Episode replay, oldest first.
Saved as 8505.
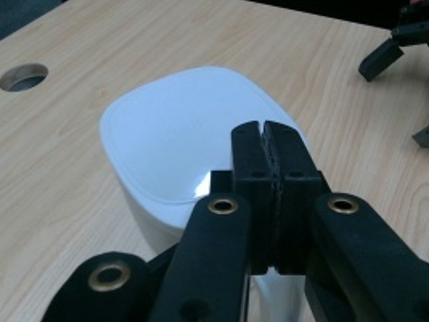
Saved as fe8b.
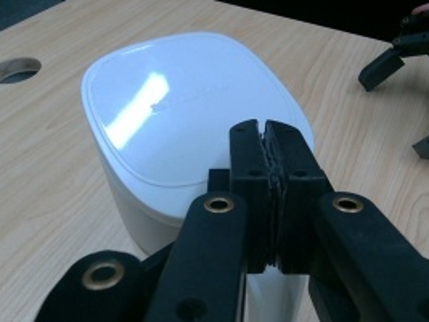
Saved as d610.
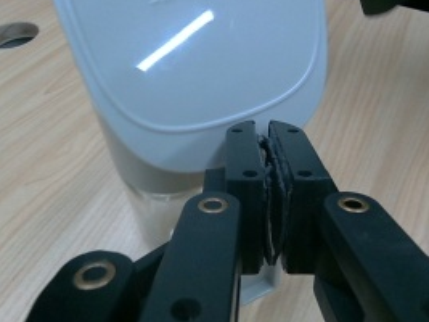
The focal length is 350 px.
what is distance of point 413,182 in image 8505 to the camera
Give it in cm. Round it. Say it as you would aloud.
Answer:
Twenty-five centimetres.
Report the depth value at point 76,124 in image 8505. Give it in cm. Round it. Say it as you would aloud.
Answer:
Thirty-two centimetres.
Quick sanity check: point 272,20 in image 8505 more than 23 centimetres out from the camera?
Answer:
Yes.
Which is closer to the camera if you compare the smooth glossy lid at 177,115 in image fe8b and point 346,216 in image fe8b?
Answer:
Point 346,216 in image fe8b.
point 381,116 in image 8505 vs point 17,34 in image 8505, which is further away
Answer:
Point 17,34 in image 8505.
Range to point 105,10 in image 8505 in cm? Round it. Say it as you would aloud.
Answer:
Forty-seven centimetres.
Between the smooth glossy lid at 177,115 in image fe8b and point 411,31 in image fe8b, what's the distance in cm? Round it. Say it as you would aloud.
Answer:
Twenty-six centimetres.
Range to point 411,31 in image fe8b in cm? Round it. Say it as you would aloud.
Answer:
Thirty centimetres.
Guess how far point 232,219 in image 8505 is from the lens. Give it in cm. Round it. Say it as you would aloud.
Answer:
Seven centimetres.
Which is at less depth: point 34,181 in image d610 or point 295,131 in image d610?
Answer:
Point 295,131 in image d610.
